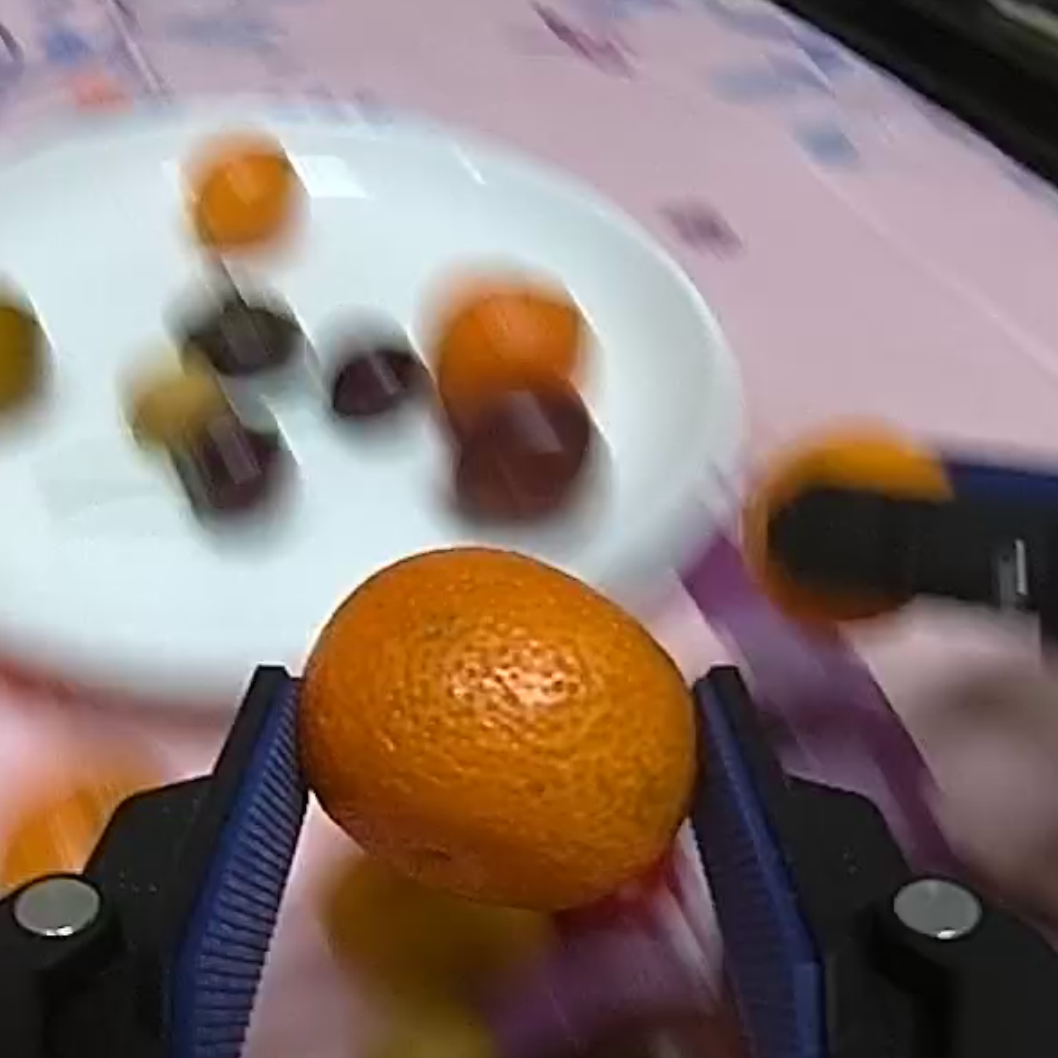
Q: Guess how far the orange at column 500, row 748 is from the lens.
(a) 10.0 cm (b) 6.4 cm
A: (a) 10.0 cm
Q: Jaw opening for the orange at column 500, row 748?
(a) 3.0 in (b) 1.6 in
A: (b) 1.6 in
